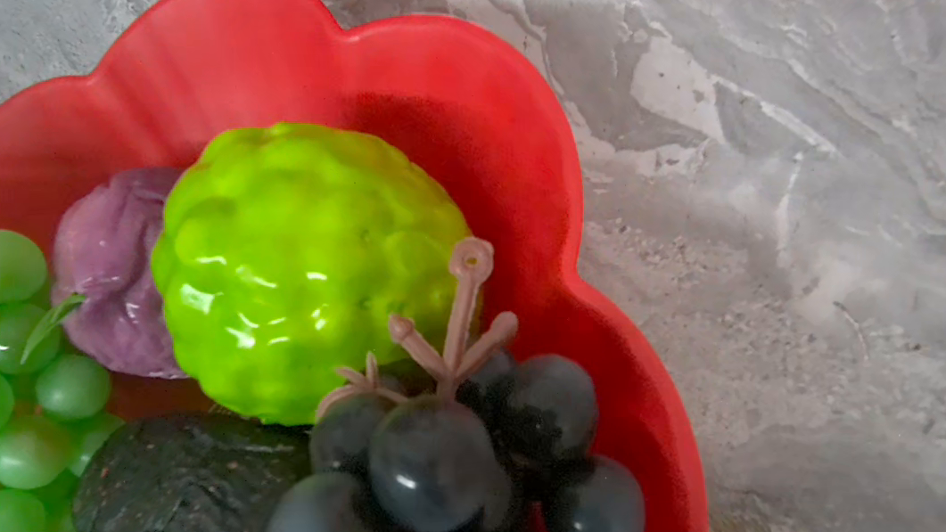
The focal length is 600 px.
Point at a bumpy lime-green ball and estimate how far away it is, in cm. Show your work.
Pixel: (309, 239)
Opposite edges: (267, 421), (339, 130)
Size in pixels = √((339 - 267)² + (421 - 130)²) = 300 px
Real size ≈ 6.1 cm
Depth = focal length · real size / size in pixels = 600 · 6.1 / 300 = 12.2 cm
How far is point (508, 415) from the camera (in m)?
0.105
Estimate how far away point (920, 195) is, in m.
0.151
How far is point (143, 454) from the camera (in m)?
0.149
